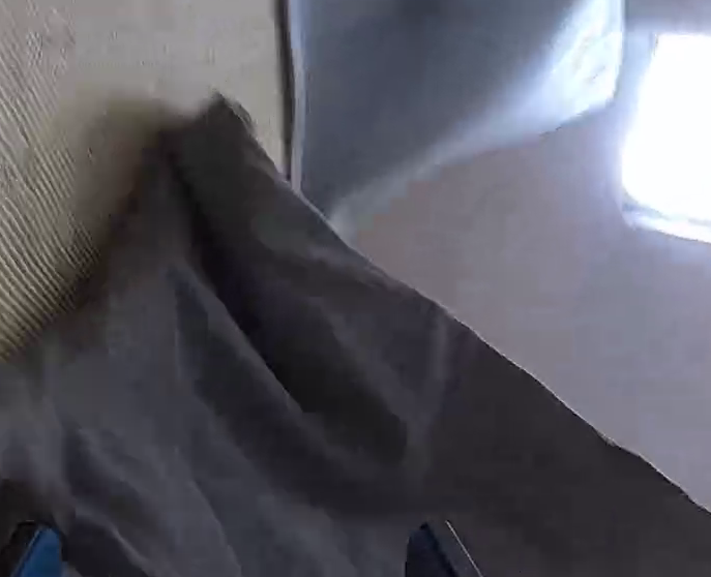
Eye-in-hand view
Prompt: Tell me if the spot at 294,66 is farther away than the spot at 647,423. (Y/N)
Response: N.

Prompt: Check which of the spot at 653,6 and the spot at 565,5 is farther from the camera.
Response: The spot at 653,6.

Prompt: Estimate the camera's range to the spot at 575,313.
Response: 114.4 centimetres.

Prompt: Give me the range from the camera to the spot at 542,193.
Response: 107.0 centimetres.

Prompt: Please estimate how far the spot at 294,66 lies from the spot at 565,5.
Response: 36.5 centimetres.

